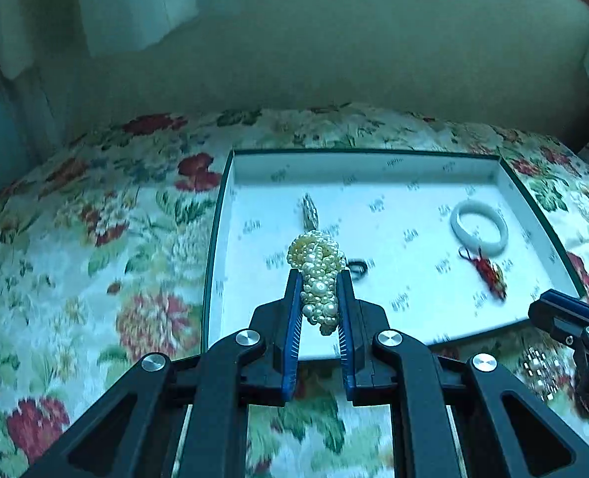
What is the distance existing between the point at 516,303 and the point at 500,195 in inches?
6.16

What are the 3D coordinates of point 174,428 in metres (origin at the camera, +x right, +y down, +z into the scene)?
(-0.031, 0.048, 0.062)

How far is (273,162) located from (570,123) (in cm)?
81.9

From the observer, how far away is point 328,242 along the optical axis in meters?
0.135

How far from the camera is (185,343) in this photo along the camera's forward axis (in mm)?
213

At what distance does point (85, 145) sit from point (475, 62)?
729 mm

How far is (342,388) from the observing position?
195 millimetres

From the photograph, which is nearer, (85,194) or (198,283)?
(198,283)

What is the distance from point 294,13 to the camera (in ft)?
1.263

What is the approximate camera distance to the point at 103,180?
344 mm

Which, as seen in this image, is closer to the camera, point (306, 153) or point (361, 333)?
point (361, 333)

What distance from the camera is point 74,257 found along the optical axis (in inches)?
10.00

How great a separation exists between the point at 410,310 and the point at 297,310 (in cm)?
16.1

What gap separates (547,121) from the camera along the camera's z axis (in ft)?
1.738

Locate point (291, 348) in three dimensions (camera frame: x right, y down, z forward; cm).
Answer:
(-0.1, 3.1, 8.2)

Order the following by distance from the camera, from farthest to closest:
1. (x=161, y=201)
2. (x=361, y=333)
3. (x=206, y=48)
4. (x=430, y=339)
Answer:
(x=206, y=48)
(x=161, y=201)
(x=430, y=339)
(x=361, y=333)

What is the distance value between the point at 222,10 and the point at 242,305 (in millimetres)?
368

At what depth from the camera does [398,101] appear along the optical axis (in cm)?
51.3

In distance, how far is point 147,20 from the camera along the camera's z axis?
22.9 cm

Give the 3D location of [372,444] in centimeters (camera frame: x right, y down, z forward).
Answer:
(4.8, 14.1, 16.7)

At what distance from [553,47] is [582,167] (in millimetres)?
277

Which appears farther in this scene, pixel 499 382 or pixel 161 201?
pixel 161 201

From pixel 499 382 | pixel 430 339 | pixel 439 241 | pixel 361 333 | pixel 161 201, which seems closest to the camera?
pixel 499 382
